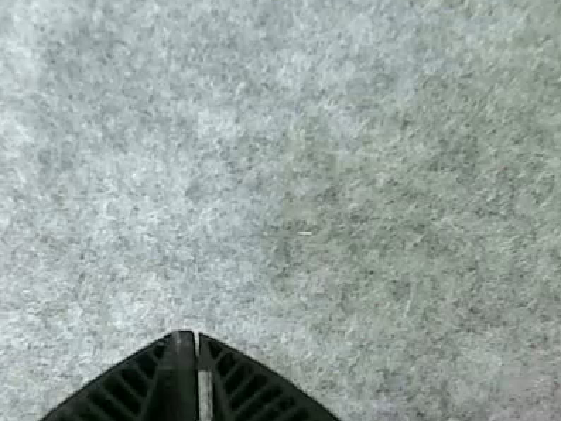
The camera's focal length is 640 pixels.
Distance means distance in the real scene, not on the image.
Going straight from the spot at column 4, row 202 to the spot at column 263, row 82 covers 6.1cm.
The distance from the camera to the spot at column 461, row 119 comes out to 14.6cm.
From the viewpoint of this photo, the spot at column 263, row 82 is 13.6cm away.
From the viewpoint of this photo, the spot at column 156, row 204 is 14.0cm away.
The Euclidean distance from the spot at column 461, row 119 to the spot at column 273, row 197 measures 4.4cm.
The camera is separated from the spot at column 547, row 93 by 14.7cm.
